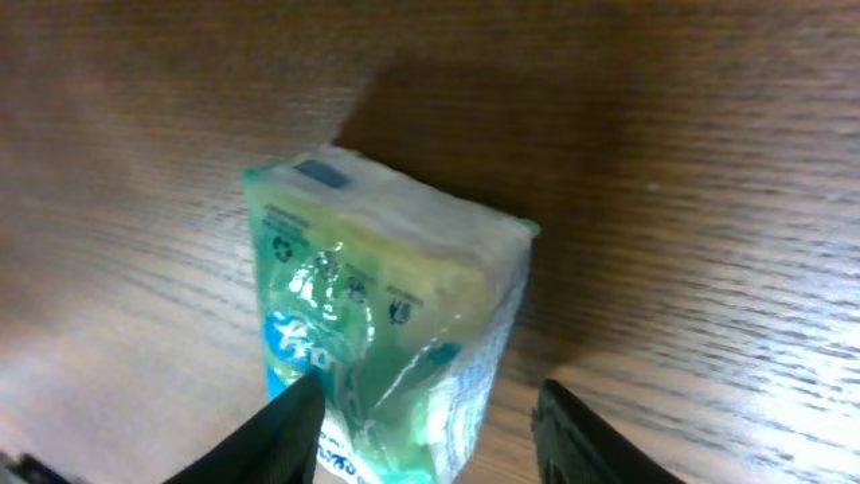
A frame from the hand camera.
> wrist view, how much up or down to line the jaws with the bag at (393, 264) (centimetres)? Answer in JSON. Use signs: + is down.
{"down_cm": -3.8}
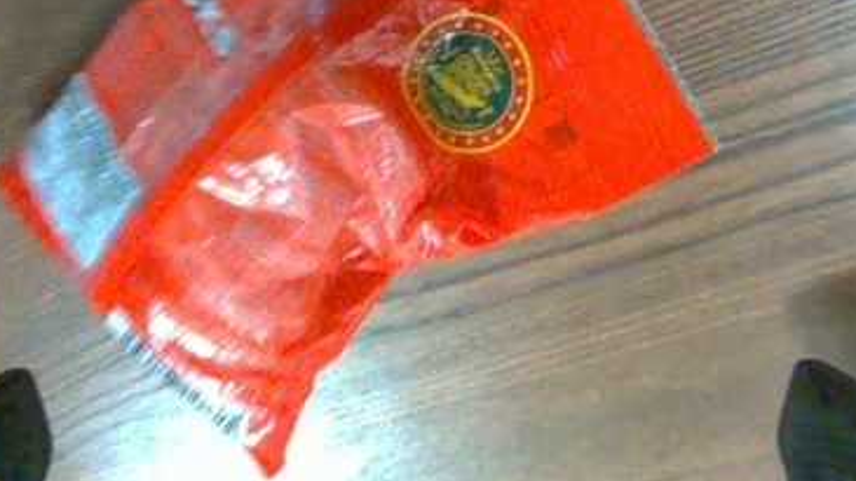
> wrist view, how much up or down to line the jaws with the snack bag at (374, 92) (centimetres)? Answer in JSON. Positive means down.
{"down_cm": -1.6}
